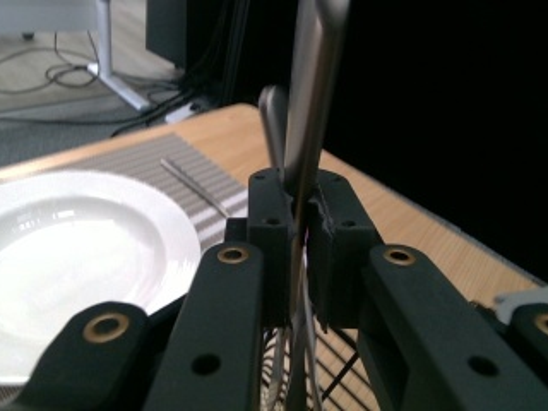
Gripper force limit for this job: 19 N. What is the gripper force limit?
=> The gripper force limit is 19 N.
What depth would a depth sensor at the camera report for the white plate at <52, 257>?
=> roughly 317mm
Nearer to camera: pixel <338, 268>, or pixel <62, 194>?
=> pixel <338, 268>
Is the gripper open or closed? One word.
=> Closed
Checking: how far is the white plate at <52, 257> from pixel <242, 262>?
=> roughly 308mm
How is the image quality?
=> The image is somewhat soft and grainy, with bright glare on the plate and a very dark area at the upper right.
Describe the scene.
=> A black gripper is in front of a wooden table, with metal utensil handles upright between its fingers and a black wire holder below. To the left, a white plate sits on a striped grey placemat with another metal utensil beside it. Behind the table are a carpeted floor, loose cables and a pale furniture leg.
camera to pixel <242, 262> distance pls
=> roughly 73mm
